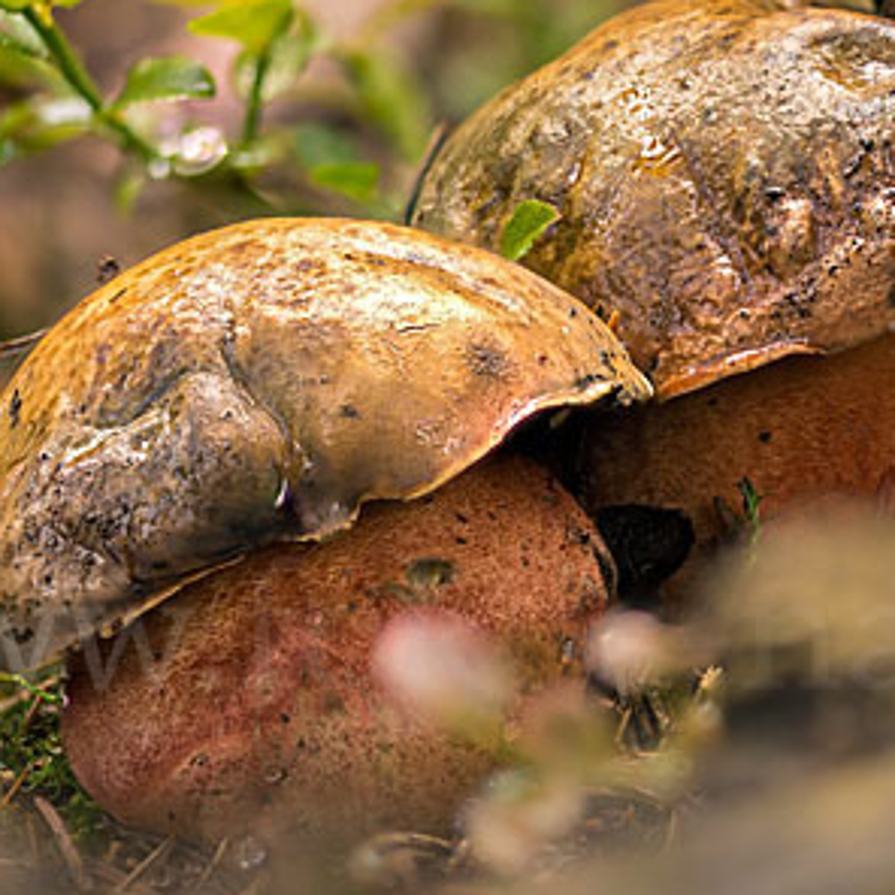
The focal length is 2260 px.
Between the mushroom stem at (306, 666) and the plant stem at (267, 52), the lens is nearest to the mushroom stem.
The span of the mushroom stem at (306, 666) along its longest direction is 60 mm.
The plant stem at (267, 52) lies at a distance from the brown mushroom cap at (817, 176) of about 95 mm.
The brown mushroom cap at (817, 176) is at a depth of 248 mm.
